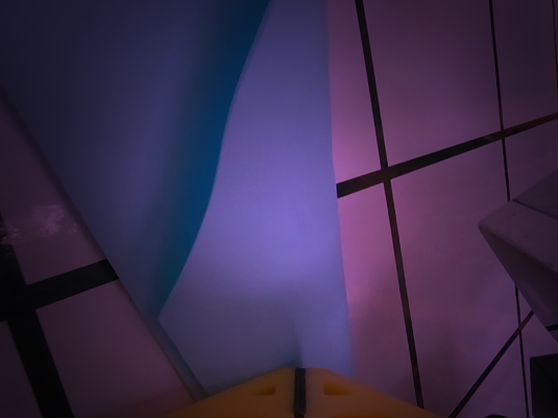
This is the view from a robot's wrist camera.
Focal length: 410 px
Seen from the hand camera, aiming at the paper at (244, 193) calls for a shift up.
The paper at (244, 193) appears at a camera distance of 3.5 in.
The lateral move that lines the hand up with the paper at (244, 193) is 0.5 in left.
